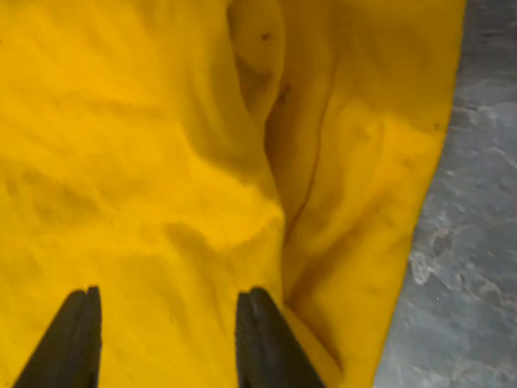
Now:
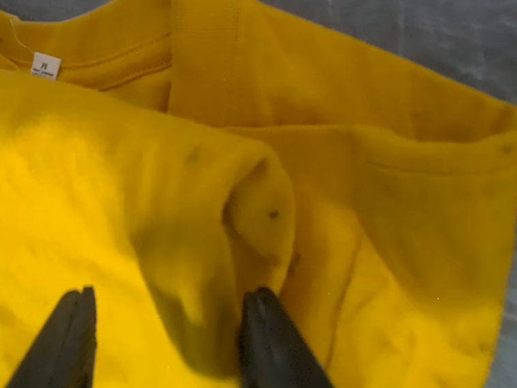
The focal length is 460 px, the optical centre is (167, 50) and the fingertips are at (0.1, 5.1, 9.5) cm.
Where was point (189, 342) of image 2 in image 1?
[205, 138]
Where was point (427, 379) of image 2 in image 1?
[394, 162]
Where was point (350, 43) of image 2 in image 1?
out of view
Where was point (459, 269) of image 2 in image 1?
[417, 61]
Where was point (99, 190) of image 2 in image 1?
[120, 19]
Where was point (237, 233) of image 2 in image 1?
[238, 53]
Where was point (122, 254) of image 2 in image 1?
[142, 77]
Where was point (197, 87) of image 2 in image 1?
out of view
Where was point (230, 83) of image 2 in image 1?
out of view
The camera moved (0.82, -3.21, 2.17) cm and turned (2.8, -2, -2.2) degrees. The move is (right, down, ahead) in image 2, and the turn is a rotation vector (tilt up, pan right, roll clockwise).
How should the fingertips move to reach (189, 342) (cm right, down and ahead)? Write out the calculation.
Same point in image 1: (205, 138)
Lens distortion: small
With the camera's turn undone = (205, 138) rotated by (-2.8, 2, 2.2) degrees = (218, 164)
Parallax in y = 164 − 342 = -178 px
Pixels from centre = 164 − 50 = 114 px
Depth = (focal length × move down − pixels from centre × move ahead) / parallax = (460 × (-3.21) − 114 × 2.17) / (-178) = (-1476.6 − 247.38) / (-178) = -1723.98 / (-178) = 9.7 cm
Right of the camera ≈ 0.5 cm
Down from the camera ≈ 5.8 cm
Offset = (right, down, depth) − fingertips = (0.5, 5.8, 9.7) − (0.1, 5.1, 9.5) = (0.4, 0.7, 0.2) cm
Would the fingertips close on that exact spot? yes
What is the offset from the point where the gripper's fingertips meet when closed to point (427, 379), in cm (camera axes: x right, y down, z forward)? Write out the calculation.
Same point in image 1: (394, 162)
Lens distortion: small
With the camera's turn undone = (394, 162) rotated by (-2.8, 2, 2.2) degrees = (413, 198)
Parallax in y = 198 − 379 = -181 px
Pixels from centre = 198 − 50 = 148 px
Depth = (focal length × move down − pixels from centre × move ahead) / parallax = (460 × (-3.21) − 148 × 2.17) / (-181) = (-1476.6 − 321.16) / (-181) = -1797.76 / (-181) = 9.9 cm
Right of the camera ≈ 5.6 cm
Down from the camera ≈ 6.6 cm
Offset = (right, down, depth) − fingertips = (5.6, 6.6, 9.9) − (0.1, 5.1, 9.5) = (5.5, 1.5, 0.4) cm
Would the fingertips close on that exact spot? no
